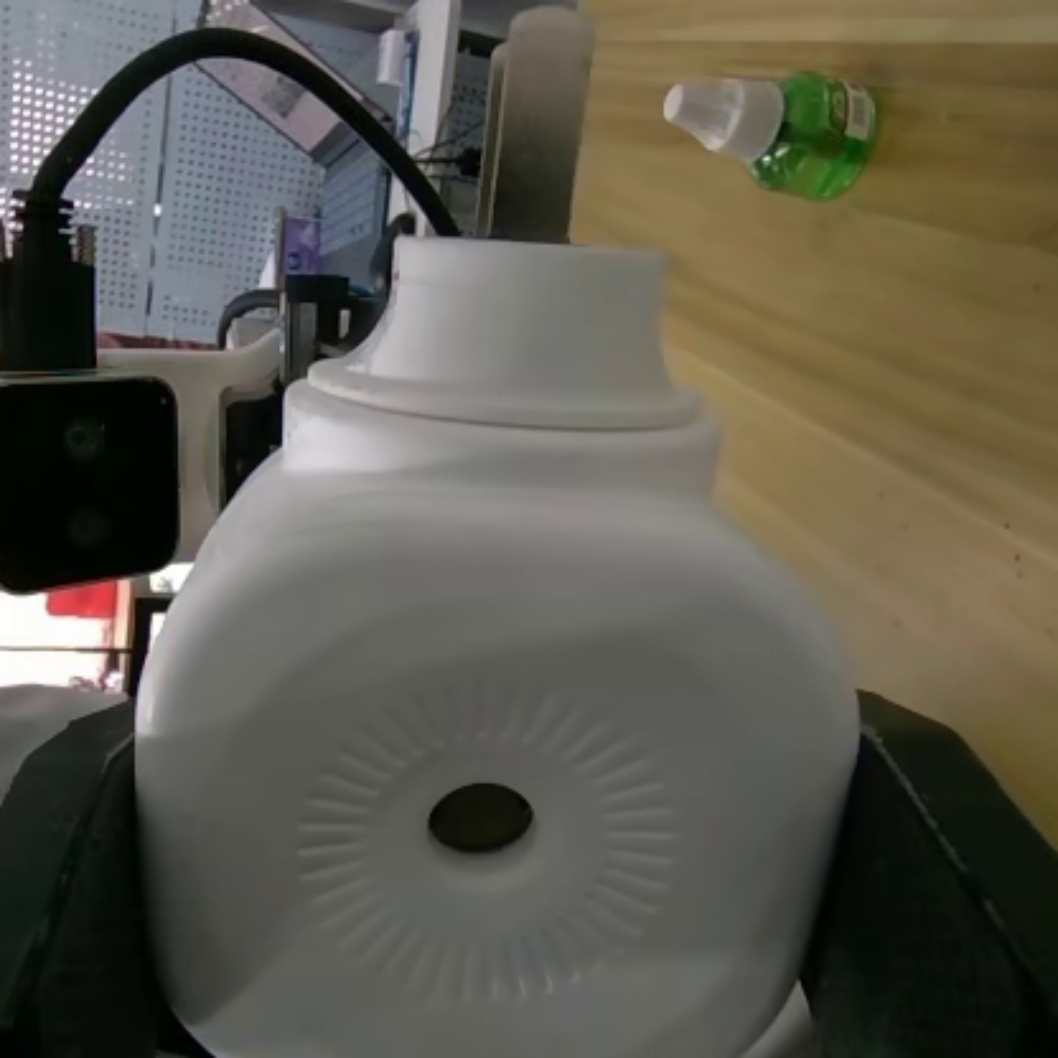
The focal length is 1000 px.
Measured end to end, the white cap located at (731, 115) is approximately 40mm.
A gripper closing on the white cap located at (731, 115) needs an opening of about 25mm.
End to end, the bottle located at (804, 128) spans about 79mm.
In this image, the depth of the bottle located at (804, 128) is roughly 366mm.
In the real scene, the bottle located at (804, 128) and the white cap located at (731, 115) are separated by 29mm, point to point.
